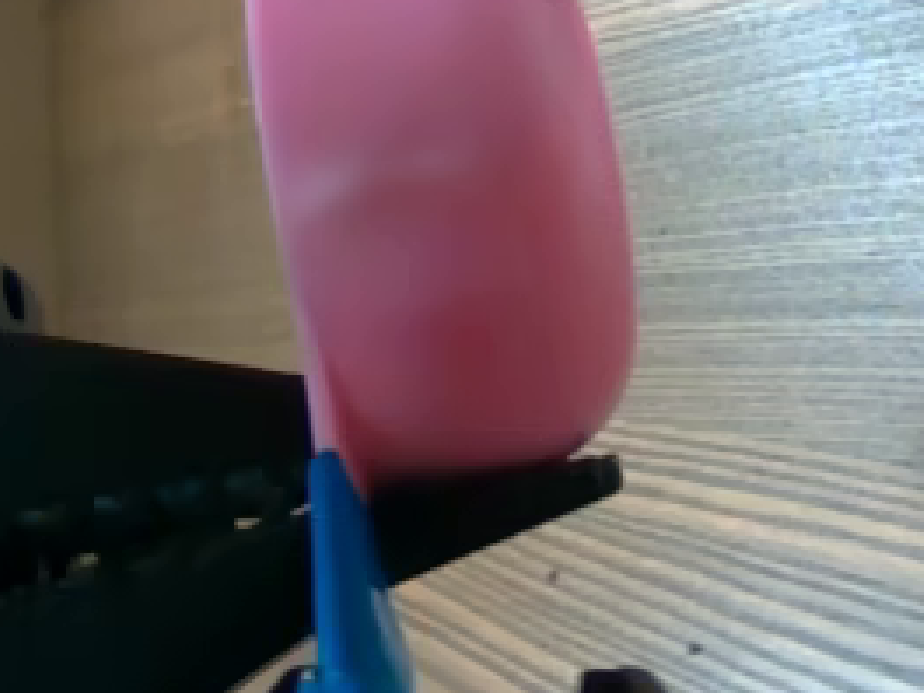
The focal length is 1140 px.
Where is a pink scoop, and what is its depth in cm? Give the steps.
Pixel: (428, 78)
Edge pixels: (275, 200), (614, 147)
Apparent size = √((614 − 275)² + (200 − 147)²) = 343 px
True size ≈ 3.5 cm
Depth = focal length × true size ÷ apparent size = 1140 × 3.5 ÷ 343 = 11.6 cm
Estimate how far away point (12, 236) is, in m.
0.731
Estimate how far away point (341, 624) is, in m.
0.088
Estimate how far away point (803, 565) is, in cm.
30.8
